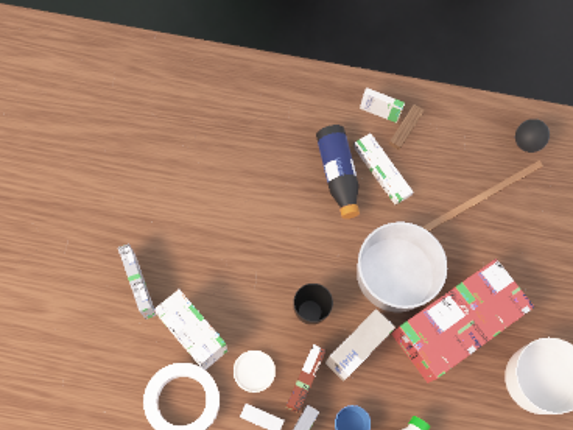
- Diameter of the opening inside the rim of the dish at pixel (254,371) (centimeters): 6.1
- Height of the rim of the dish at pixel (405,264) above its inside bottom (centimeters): 5.4
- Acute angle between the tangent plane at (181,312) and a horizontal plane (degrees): 0
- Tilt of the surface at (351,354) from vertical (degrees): 90
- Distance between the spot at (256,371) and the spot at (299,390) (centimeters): 9.3
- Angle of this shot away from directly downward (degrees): 21
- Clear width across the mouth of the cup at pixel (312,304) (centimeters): 5.8
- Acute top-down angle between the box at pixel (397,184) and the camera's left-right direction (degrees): 57
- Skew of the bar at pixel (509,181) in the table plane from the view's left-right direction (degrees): 31
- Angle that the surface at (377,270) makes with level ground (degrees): 0
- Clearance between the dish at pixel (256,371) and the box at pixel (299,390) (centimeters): 3.4
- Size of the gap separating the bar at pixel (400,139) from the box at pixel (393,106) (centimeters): 0.9
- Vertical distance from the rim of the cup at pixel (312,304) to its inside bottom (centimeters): 6.6
